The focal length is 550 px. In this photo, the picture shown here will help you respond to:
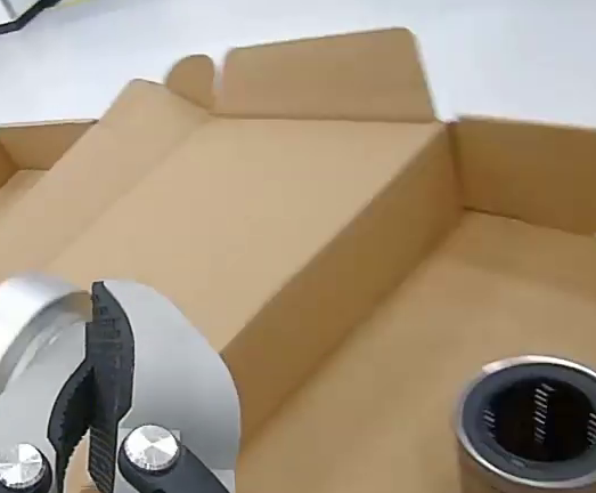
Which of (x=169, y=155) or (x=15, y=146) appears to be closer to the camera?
(x=169, y=155)

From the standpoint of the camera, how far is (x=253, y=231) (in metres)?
0.34

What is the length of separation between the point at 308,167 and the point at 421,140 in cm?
6.6

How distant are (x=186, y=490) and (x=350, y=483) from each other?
21.9 cm

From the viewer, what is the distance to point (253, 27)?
2.40m

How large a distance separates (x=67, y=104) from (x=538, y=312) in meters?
2.65

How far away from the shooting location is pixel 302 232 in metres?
0.33

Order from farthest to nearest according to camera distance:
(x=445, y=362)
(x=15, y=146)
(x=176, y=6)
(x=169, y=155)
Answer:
(x=176, y=6) > (x=15, y=146) > (x=169, y=155) > (x=445, y=362)

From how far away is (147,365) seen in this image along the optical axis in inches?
3.77

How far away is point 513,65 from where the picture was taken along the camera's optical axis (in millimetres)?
1670

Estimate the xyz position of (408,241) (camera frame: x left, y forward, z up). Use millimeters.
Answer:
(-60, 358, 0)

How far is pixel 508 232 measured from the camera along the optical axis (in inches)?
14.51

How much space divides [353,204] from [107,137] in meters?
0.26

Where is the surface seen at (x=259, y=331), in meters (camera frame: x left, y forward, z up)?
(0.021, 0.290, -0.045)

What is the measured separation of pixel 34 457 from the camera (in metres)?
0.08

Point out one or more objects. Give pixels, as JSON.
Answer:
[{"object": "dark cylindrical metal bush", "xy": [539, 463]}]

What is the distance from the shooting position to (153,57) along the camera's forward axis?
258.2 cm
